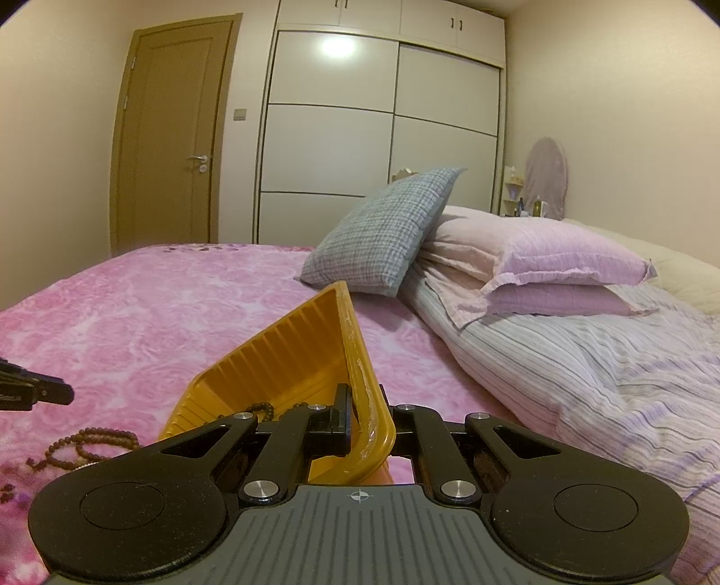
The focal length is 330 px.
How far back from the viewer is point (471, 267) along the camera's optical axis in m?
0.572

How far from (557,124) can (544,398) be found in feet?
6.869

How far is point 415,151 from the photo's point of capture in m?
2.157

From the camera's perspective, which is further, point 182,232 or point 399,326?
point 182,232

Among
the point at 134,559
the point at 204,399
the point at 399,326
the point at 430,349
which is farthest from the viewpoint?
the point at 399,326

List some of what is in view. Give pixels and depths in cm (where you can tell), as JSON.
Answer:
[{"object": "grey checked cushion", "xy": [383, 230], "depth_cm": 69.9}, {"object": "brown bead bracelet", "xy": [97, 439]}, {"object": "yellow tray", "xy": [293, 356], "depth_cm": 32.4}]

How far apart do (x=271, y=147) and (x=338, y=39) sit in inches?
37.60

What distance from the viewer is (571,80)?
1381 mm

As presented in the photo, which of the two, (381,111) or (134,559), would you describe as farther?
(381,111)

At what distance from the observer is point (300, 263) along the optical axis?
43.65 inches

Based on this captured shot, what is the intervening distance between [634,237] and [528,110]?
1276 millimetres

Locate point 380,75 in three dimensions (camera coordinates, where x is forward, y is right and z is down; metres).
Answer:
(1.931, 0.146, -1.645)

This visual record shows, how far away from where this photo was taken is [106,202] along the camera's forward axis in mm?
1841

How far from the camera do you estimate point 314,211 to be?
2.189m

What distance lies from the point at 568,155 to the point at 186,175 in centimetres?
243.8

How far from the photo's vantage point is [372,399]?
105mm

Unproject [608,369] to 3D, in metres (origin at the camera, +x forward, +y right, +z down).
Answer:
(0.310, 0.291, 0.068)

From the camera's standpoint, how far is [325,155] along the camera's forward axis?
6.806 ft
